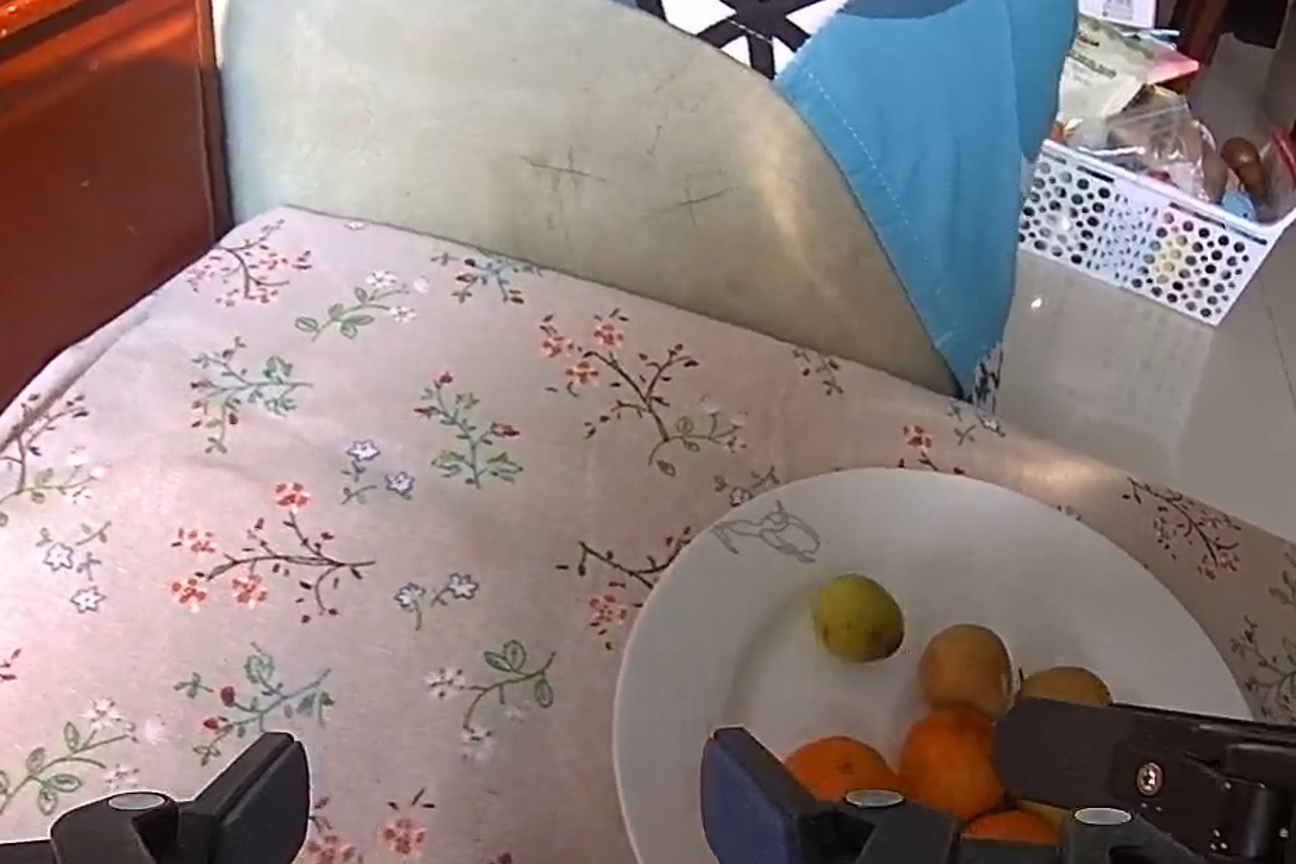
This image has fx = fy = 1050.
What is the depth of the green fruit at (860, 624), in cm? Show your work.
True size: about 2.4 cm
Opposite edges: (860, 576), (860, 661)
Size in pixels = 661 - 576 = 85 px
Depth = focal length * true size / size in pixels = 1050 * 2.4 / 85 = 29.6 cm
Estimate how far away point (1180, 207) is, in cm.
100.2
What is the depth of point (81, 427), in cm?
34.1
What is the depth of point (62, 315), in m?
0.36
